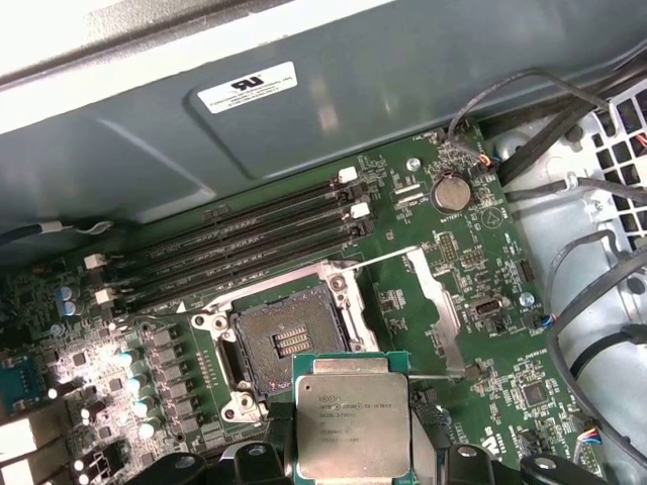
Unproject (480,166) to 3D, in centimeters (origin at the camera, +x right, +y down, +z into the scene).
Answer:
(8.7, -4.5, 22.0)

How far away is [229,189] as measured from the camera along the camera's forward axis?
0.737 ft

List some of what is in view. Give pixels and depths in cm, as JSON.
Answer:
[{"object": "cpu cover", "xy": [437, 302], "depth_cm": 22.8}]

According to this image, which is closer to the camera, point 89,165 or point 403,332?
point 89,165

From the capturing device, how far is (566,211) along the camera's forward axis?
0.242 meters

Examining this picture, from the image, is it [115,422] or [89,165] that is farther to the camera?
[115,422]

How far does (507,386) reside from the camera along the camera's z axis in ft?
0.738

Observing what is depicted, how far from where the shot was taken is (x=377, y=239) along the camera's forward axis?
231 mm

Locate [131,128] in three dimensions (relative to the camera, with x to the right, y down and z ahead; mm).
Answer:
(-62, -39, 128)

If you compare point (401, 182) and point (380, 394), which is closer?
point (380, 394)

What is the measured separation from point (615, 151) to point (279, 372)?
22.5 cm

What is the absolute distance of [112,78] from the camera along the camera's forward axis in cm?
8.5

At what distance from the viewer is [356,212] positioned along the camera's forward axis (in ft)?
0.707

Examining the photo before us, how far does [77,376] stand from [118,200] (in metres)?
0.115

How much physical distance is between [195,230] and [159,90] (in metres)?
0.130

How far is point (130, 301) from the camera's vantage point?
23.0cm

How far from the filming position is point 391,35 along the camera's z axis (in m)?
0.124

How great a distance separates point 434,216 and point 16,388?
25.6cm
